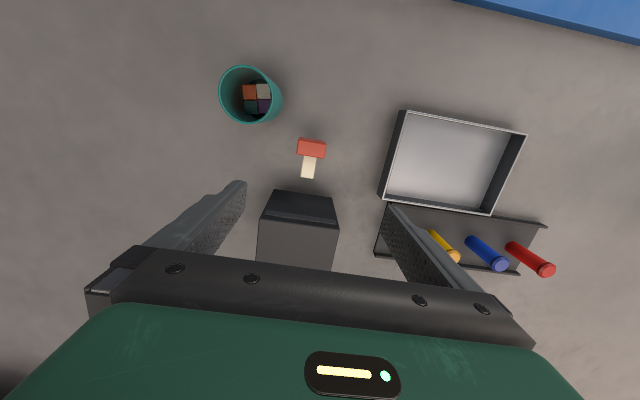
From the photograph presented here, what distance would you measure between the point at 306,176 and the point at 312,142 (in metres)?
0.052

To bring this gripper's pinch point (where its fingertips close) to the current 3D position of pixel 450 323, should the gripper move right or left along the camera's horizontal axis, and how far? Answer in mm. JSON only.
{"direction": "right", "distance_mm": 39}

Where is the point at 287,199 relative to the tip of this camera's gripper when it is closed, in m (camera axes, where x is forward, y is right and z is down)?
(0.199, -0.051, -0.007)

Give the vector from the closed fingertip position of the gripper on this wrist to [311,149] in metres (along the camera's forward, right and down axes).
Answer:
(0.134, -0.009, -0.076)

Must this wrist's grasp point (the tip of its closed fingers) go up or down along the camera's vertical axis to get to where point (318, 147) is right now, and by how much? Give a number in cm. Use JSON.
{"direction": "up", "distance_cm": 7.8}

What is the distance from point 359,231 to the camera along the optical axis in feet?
1.519

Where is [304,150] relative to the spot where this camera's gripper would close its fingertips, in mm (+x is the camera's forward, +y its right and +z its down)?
(134, -19, -74)

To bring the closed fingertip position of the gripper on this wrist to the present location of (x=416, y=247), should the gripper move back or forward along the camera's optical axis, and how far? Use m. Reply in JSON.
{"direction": "back", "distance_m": 0.053}

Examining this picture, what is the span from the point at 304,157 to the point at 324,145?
0.035m

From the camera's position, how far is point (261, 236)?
0.313 meters

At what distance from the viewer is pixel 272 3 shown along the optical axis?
32.9 cm

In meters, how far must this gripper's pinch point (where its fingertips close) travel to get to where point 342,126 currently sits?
0.247

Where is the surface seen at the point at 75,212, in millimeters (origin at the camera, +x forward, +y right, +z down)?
(428, -452, 23)

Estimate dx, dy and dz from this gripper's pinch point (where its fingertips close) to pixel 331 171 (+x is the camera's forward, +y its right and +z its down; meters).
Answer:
(0.232, 0.024, -0.058)

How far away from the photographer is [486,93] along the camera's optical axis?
381mm

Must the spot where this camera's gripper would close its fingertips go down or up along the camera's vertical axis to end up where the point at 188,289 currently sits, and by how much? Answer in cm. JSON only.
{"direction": "down", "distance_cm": 1.6}

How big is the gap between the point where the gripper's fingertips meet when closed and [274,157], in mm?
247

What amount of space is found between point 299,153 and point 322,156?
0.032 metres

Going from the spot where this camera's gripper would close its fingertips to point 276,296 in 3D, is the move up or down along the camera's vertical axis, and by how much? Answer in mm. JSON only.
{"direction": "down", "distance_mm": 19}

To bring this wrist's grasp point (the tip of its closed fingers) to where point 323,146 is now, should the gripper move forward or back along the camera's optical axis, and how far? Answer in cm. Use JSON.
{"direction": "forward", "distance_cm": 13.3}
